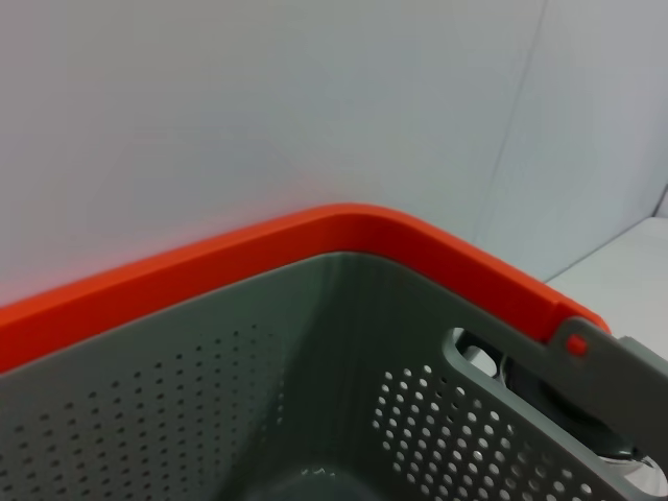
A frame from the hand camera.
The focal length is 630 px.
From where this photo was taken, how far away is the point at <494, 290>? Around 28.8 cm.
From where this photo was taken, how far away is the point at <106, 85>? Around 21.4 cm.
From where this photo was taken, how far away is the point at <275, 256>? Around 29.6 cm.
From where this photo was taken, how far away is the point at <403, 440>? Around 36.2 cm.
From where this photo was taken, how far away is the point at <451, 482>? Around 34.9 cm.
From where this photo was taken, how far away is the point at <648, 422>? Around 25.3 cm.
